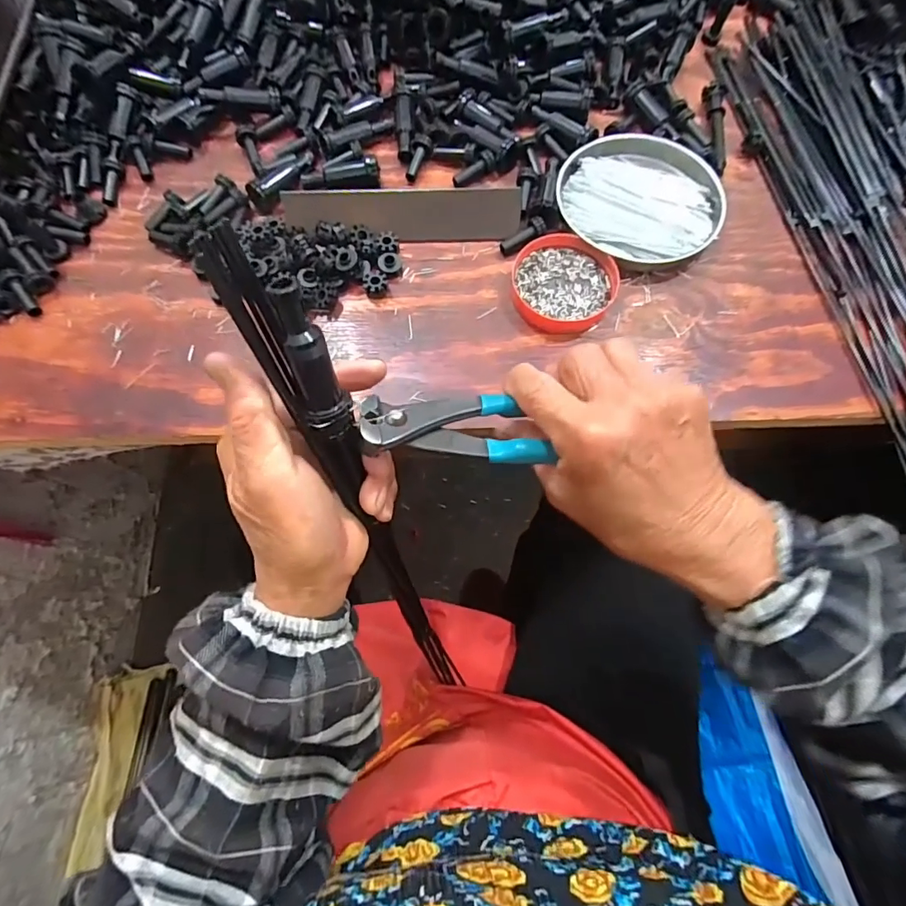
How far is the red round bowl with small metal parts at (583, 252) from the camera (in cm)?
38.4
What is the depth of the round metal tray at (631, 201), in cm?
40.9
